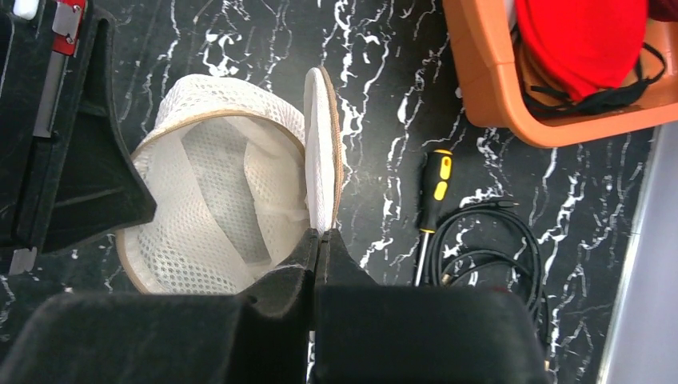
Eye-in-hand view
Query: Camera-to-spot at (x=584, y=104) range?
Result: 0.313 m
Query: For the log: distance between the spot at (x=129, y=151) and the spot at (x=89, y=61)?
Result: 0.200 m
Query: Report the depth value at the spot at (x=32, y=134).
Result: 0.110 m
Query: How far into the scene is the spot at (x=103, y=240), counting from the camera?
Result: 0.292 m
